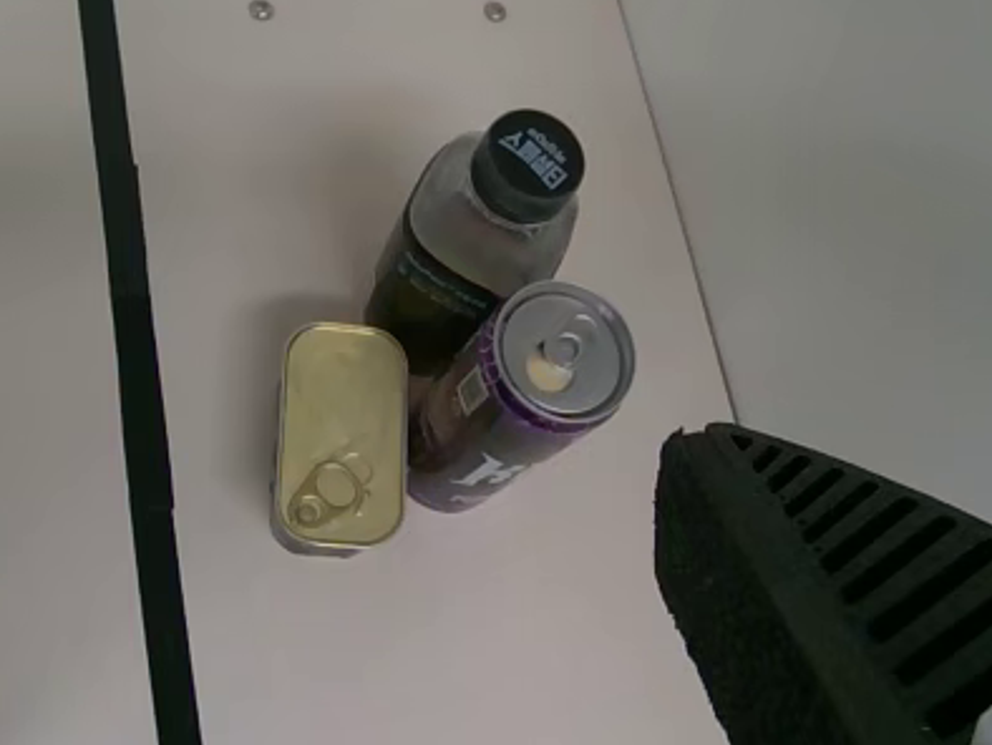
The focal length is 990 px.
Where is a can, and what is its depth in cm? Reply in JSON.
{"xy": [545, 373], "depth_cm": 35.2}
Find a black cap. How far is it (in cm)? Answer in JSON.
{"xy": [527, 167], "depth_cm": 35.9}
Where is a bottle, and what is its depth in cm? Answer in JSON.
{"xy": [482, 230], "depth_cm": 38.1}
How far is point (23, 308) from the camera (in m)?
0.467
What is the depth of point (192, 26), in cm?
53.7
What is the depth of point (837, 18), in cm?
44.7
